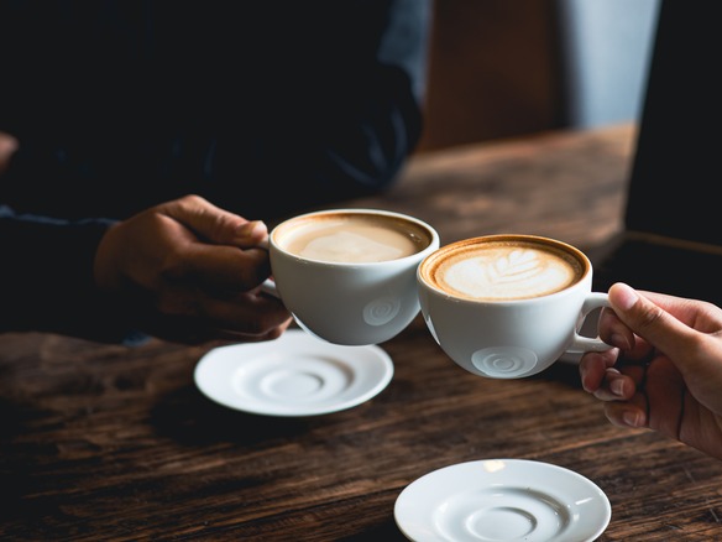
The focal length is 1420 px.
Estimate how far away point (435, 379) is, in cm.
103.7
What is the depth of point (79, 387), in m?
1.034
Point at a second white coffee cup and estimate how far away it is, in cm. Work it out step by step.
Pixel: (507, 302)
Edges: (420, 297), (608, 305)
Size in pixels = √((608 - 420)² + (305 - 297)²) = 188 px
Actual size ≈ 11.0 cm
Distance = focal length × actual size / size in pixels = 1420 × 11.0 / 188 = 83.1 cm
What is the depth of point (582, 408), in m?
0.989
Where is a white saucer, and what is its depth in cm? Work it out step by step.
Pixel: (292, 374)
Edges: (193, 376), (393, 374)
Size in pixels = √((393 - 193)² + (376 - 374)²) = 200 px
Actual size ≈ 14.6 cm
Distance = focal length × actual size / size in pixels = 1420 × 14.6 / 200 = 103.7 cm
